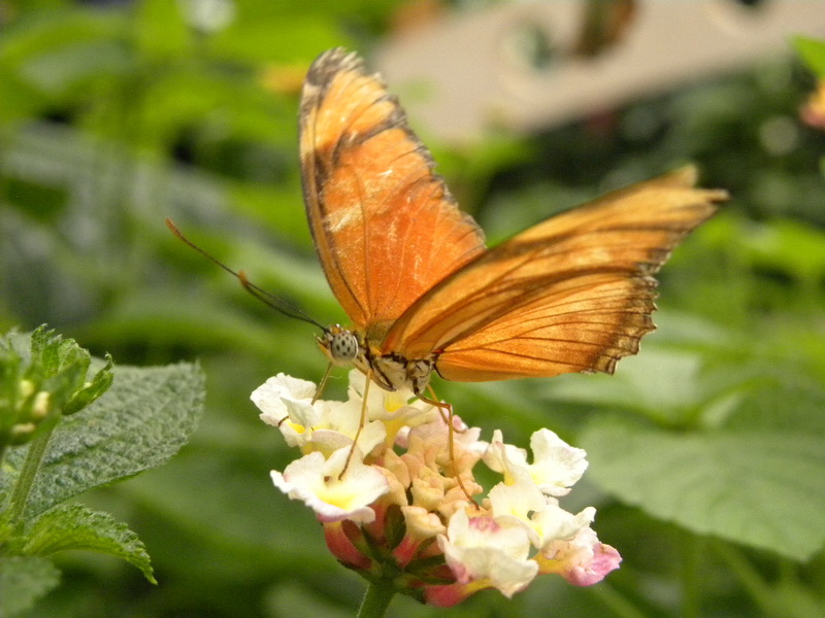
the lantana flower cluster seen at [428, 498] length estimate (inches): 1.7
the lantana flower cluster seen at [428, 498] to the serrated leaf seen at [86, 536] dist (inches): 1.4
